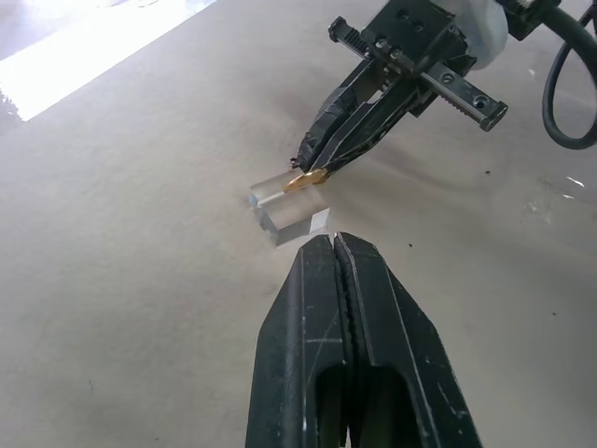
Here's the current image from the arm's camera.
What depth does the camera see the coin at (304, 178) at?
approximately 18.8 centimetres
So how far is the coin at (304, 178) from the spot at (465, 193)?
approximately 9.5 centimetres
Okay, the spot at (523, 172) versus the spot at (281, 193): which one's closer to the camera?
the spot at (281, 193)
Please tell me whether the spot at (462, 43) or the spot at (85, 174) is farther from the camera.
the spot at (85, 174)
How much distance lies between the spot at (85, 174) and the spot at (187, 275), point to point?
approximately 8.4 centimetres
Given 30 centimetres, is the spot at (187, 275) nearer the camera than that? Answer yes or no.
yes
Which is closer to the camera if you compare the spot at (465, 193) and the spot at (458, 77)?
the spot at (458, 77)
